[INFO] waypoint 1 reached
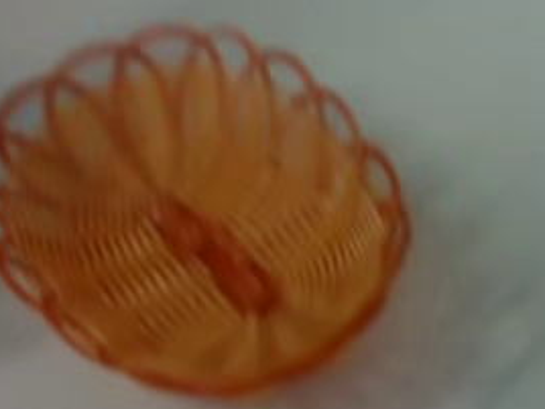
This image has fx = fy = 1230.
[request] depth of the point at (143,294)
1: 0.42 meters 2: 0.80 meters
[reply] 1
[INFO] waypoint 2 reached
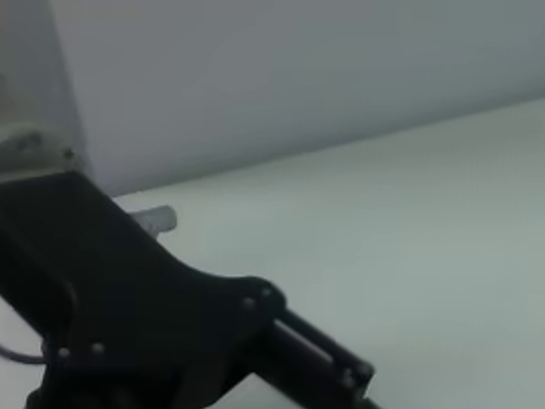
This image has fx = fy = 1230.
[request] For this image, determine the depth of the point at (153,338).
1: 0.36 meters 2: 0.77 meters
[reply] 1
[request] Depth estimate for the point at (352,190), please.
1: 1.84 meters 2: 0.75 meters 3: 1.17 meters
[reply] 2
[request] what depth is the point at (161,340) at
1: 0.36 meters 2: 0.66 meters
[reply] 1
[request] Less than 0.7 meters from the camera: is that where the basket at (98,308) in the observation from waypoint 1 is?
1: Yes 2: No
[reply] 1
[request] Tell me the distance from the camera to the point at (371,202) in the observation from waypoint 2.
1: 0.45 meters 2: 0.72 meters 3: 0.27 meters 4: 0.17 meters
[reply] 2
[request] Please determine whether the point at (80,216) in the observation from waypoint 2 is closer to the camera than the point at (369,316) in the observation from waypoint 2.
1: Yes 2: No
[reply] 1
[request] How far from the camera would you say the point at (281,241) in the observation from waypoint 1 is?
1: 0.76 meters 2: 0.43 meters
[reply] 2
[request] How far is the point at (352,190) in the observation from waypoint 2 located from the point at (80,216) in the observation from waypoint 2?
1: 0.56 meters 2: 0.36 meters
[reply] 2
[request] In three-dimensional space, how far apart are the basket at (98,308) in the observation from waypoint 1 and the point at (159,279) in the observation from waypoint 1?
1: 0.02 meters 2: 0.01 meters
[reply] 1
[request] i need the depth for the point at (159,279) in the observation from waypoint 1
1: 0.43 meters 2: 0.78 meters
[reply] 1
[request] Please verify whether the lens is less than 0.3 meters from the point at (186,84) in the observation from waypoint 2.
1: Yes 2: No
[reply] 2
